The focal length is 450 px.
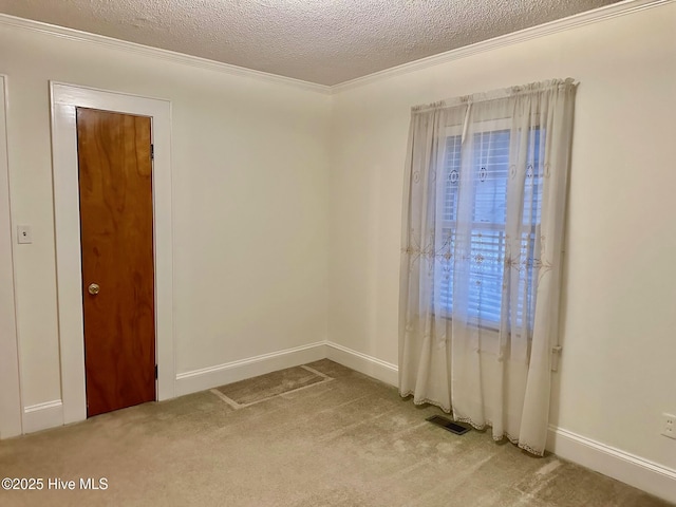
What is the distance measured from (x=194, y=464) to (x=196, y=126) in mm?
2387

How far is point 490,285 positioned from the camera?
9.70 ft

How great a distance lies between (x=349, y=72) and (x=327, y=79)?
0.29 m

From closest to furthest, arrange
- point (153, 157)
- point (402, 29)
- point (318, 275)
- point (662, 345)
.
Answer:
point (662, 345)
point (402, 29)
point (153, 157)
point (318, 275)

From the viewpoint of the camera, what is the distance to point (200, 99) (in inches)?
136

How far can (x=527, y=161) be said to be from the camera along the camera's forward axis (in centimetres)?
270

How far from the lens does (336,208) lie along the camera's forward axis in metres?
4.29

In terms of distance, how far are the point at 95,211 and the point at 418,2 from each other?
2425 mm

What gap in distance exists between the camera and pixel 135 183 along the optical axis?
3.19 metres

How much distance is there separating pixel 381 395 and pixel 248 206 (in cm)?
191

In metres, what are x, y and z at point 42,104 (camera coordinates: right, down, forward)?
(-1.86, -0.94, 2.82)

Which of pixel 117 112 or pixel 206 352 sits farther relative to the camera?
pixel 206 352

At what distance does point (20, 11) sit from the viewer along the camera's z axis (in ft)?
8.47

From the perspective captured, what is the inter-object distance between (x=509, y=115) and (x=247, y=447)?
8.66 ft

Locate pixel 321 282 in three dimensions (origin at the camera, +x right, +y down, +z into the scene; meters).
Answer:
(-0.16, 0.29, 4.39)

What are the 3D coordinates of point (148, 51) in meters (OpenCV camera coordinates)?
(-1.35, -1.44, 3.18)

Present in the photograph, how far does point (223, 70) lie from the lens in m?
3.55

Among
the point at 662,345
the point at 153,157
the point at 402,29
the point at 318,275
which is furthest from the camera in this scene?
the point at 318,275

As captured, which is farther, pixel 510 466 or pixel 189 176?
pixel 189 176

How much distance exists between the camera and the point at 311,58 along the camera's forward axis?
3350mm

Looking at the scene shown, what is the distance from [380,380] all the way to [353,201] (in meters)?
1.62

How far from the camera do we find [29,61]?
2764 mm

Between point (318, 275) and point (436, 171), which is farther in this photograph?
point (318, 275)
